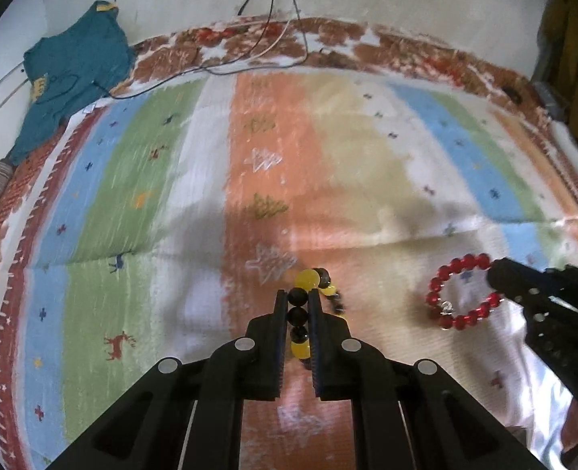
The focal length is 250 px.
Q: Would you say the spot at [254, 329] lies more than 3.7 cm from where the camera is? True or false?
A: true
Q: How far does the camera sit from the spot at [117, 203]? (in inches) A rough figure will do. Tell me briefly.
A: The depth of the spot at [117, 203] is 9 in.
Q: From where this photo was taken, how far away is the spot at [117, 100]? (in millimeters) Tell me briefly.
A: The estimated depth of the spot at [117, 100] from the camera is 389 mm.
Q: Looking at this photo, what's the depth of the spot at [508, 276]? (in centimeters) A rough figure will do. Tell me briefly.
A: The z-distance from the camera to the spot at [508, 276] is 12 cm.
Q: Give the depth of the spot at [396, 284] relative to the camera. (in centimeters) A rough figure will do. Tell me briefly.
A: Looking through the camera, the spot at [396, 284] is about 20 cm away.
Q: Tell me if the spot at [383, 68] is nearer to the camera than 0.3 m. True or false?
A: false
